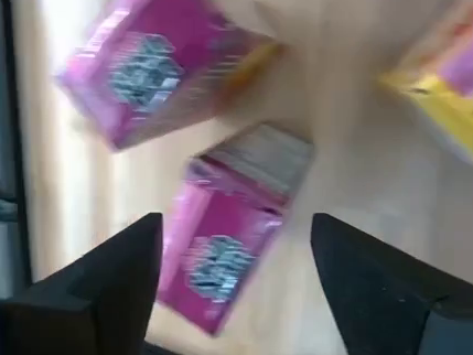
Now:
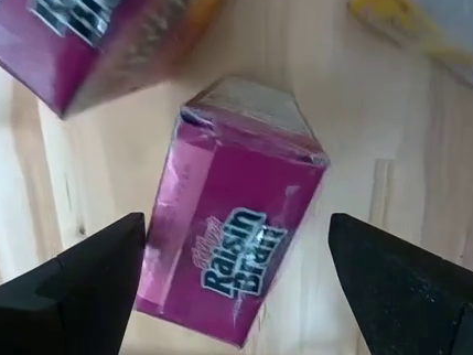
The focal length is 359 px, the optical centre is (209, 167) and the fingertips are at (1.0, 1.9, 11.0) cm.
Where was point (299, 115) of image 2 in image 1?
[296, 170]
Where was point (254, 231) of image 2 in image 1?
[231, 255]
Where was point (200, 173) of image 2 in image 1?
[200, 207]
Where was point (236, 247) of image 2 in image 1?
[215, 262]
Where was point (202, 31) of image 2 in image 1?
[245, 83]
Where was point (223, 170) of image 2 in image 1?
[215, 206]
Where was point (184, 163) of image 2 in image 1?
[189, 196]
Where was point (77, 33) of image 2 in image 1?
[133, 103]
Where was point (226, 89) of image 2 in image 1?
[246, 139]
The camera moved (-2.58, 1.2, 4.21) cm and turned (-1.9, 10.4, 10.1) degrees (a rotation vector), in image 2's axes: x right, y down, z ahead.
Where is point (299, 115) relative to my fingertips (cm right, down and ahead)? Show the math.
Match in image 1: (296, 170)
Lens distortion: small
With the camera's turn undone = (296, 170) rotated by (1.9, -10.4, -10.1) degrees = (228, 149)
Parallax in x = 228 − 299 = -71 px
Pixels from centre = 228 − 209 = 19 px
Depth = (focal length × move right − pixels from centre × move ahead) / parallax = (359 × (-2.58) − 19 × 4.21) / (-71) = (-926.22 − 79.99) / (-71) = -1006.21 / (-71) = 14.2 cm
Right of the camera = (x − centre x) × depth / focal length = (299 − 209) × 14.2 / 359 = 3.6 cm
Down from the camera = (y − centre y) × depth / focal length = (115 − 167) × 14.2 / 359 = -2.1 cm
From the fingertips = (right, down, depth) − fingertips = (3.6, -2.1, 14.2) − (1.0, 1.9, 11.0) = (2.6, -4.0, 3.2) cm
Would closing now pinch that exact spot? no
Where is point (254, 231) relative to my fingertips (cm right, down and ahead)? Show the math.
Match in image 1: (231, 255)
Lens distortion: small
With the camera's turn undone = (231, 255) rotated by (1.9, -10.4, -10.1) degrees = (180, 243)
Parallax in x = 180 − 254 = -74 px
Pixels from centre = 180 − 209 = -29 px
Depth = (focal length × move right − pixels from centre × move ahead) / parallax = (359 × (-2.58) − (-29) × 4.21) / (-74) = (-926.22 − (-122.09)) / (-74) = -804.13 / (-74) = 10.9 cm
Right of the camera = (x − centre x) × depth / focal length = (254 − 209) × 10.9 / 359 = 1.4 cm
Down from the camera = (y − centre y) × depth / focal length = (231 − 167) × 10.9 / 359 = 1.9 cm
From the fingertips = (right, down, depth) − fingertips = (1.4, 1.9, 10.9) − (1.0, 1.9, 11.0) = (0.4, 0.0, -0.1) cm
Would closing now pinch that exact spot? yes
